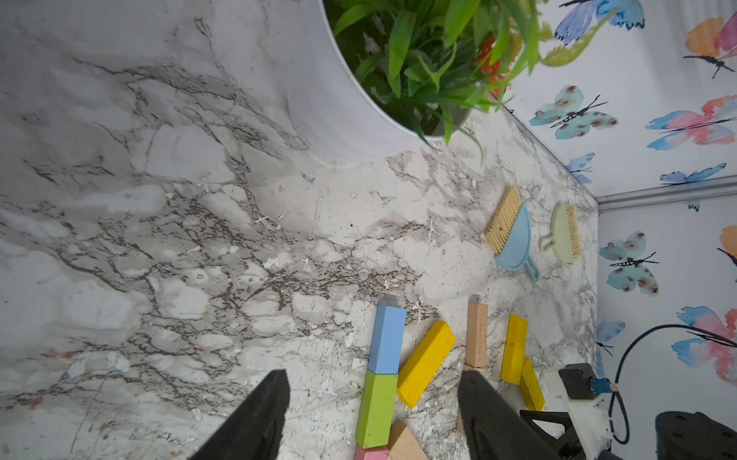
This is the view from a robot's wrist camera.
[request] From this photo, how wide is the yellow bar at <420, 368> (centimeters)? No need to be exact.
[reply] 3
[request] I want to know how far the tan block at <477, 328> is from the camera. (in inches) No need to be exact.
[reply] 13
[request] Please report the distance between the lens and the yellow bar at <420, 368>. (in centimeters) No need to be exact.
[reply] 28
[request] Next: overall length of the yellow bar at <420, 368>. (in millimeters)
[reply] 93
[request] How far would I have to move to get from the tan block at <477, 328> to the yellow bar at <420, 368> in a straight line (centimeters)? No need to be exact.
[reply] 11
